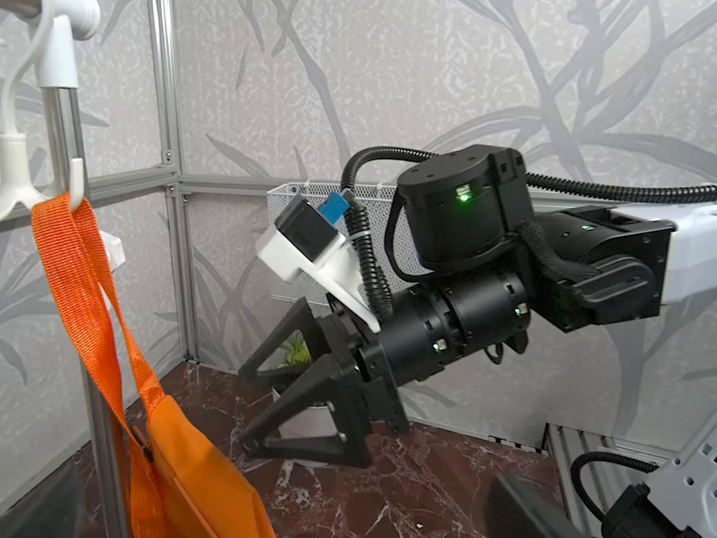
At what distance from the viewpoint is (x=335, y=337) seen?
0.268 m

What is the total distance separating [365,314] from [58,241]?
0.188 meters

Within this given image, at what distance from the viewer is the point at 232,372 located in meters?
0.850

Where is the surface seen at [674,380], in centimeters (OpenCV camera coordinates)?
(46.1, 15.6, 72.6)

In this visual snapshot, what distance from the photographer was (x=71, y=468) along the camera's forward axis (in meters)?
0.573

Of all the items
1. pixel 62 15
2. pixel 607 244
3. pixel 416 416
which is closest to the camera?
pixel 62 15

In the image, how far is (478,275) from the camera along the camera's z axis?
29.5cm

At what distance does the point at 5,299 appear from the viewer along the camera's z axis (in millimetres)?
506

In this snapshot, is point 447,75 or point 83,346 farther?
point 447,75

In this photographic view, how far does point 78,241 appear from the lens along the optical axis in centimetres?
21.3

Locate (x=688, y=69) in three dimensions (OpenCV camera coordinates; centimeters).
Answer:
(41.2, -24.1, 61.4)

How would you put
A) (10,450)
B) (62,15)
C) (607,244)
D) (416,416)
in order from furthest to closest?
(416,416) > (10,450) > (607,244) > (62,15)

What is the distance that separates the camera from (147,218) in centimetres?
76.6

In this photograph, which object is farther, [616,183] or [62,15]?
[616,183]

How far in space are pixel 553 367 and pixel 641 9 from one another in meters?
0.492

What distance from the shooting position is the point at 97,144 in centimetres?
63.1

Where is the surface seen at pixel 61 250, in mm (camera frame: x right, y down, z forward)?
(-169, -10, 210)

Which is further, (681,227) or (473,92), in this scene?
(473,92)

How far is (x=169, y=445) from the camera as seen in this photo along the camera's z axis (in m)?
0.277

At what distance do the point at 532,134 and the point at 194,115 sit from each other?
59.9cm

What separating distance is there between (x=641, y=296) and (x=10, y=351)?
28.24 inches

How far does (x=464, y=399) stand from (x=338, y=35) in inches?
25.13

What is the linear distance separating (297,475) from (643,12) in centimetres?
75.3
